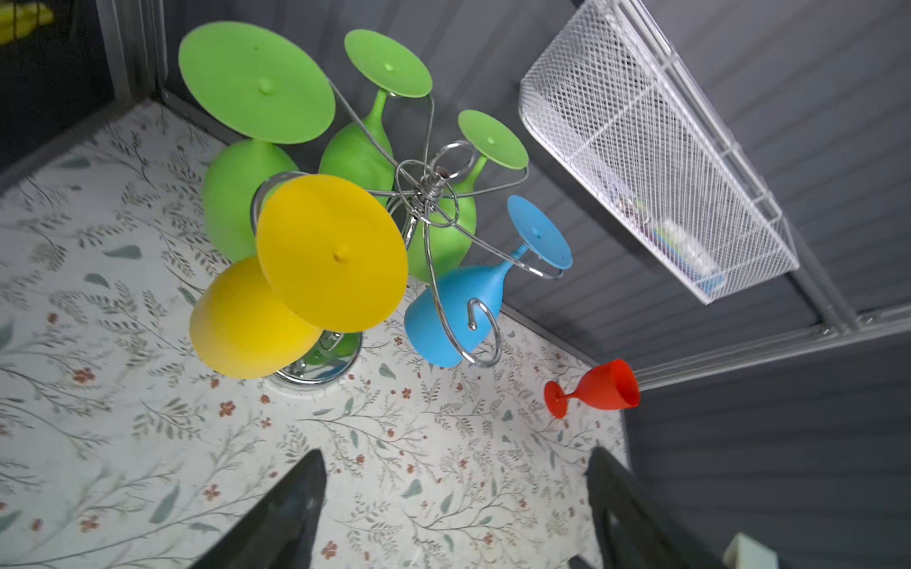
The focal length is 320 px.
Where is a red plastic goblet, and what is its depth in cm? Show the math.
Pixel: (608, 388)
Endpoints: (545, 403), (636, 380)
Size in pixels = sqrt((636 - 545)**2 + (403 - 380)**2) = 94 px
True size ~ 18.6 cm
Distance = focal length * true size / size in pixels = 320 * 18.6 / 94 = 63.3 cm
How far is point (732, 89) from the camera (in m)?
0.377
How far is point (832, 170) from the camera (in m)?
0.423
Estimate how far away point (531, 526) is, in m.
0.548
